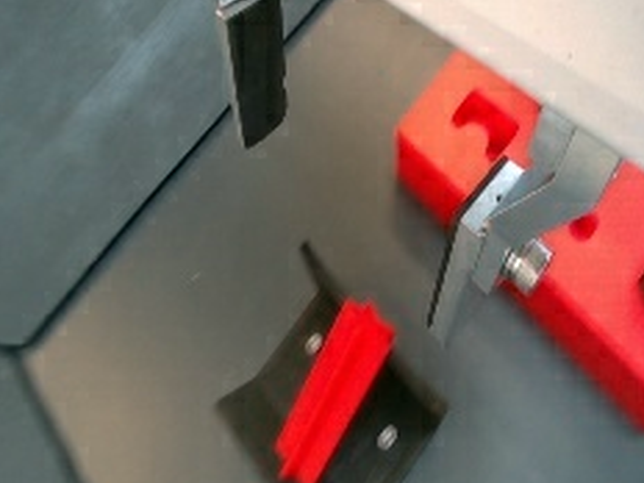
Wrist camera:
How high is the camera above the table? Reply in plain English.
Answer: It's 0.329 meters up.
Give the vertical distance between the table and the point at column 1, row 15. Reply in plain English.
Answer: It's 0.109 meters up.
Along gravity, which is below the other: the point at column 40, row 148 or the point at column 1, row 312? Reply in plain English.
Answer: The point at column 1, row 312 is lower.
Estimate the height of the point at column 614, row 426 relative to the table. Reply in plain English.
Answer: Its height is 0.000 meters.
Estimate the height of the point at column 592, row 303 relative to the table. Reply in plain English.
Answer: Its height is 0.050 meters.
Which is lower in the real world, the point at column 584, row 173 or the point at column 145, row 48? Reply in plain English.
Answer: It's the point at column 145, row 48.
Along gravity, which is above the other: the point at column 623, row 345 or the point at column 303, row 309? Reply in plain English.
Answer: The point at column 623, row 345 is higher.
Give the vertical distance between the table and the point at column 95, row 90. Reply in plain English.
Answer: It's 0.060 meters up.
